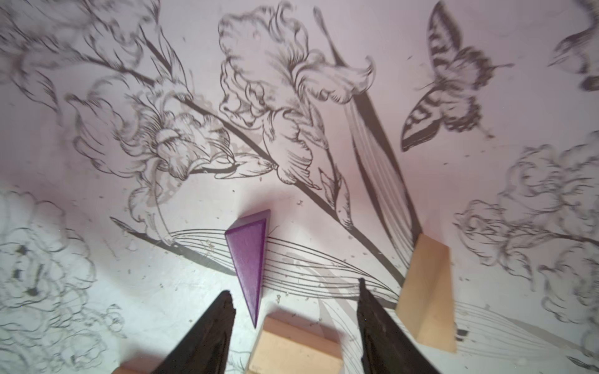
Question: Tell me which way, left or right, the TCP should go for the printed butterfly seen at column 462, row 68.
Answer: right

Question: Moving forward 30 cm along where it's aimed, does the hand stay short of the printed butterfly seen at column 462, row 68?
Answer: no

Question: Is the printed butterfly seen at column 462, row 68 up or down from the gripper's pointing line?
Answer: up

